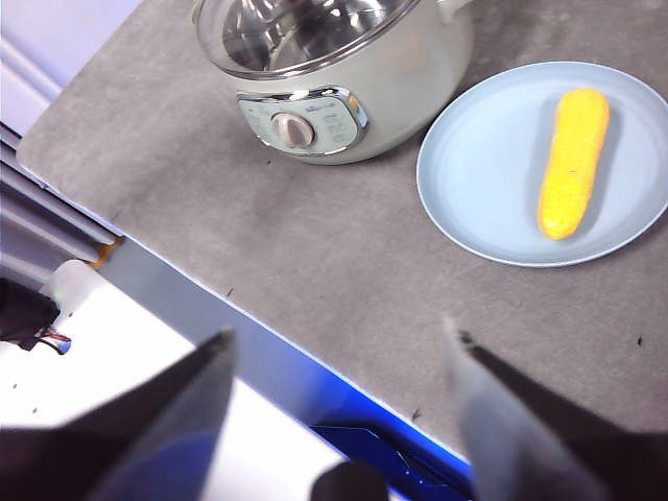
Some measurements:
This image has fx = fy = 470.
Figure out the distance from the fingertips to the plate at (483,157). Give it in cm.
33.3 centimetres
To reach the yellow corn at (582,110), how far do I go left or right, up or down, forward or back in cm?
right 18.8 centimetres; up 4.0 centimetres; forward 26.8 centimetres
left or right of the jaws: the lid at (256,39)
left
What's the remaining forward stroke to the lid at (256,39) in cm?
40.2 centimetres
In the end effector frame, what up/down move lines me up with the lid at (256,39) in cm?
up 9.7 centimetres
